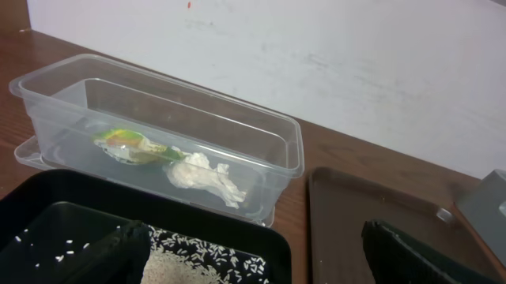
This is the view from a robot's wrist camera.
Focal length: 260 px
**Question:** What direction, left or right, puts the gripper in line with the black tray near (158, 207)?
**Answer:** left

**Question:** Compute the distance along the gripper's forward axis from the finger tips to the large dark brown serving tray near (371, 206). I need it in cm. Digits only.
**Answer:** 27.0

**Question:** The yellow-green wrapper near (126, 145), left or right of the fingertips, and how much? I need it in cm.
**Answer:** left: 14.3

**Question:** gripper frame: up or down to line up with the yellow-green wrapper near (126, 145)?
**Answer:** down

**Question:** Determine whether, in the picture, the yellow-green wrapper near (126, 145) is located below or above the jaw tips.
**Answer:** above

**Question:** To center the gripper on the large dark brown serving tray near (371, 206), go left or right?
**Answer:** right

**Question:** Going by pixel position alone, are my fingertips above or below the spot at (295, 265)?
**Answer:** above

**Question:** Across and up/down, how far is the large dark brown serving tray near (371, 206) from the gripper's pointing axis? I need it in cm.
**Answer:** right: 19.7, down: 21.5

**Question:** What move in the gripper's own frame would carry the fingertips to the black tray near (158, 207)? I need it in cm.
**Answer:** left: 10.3, down: 11.2, forward: 14.5

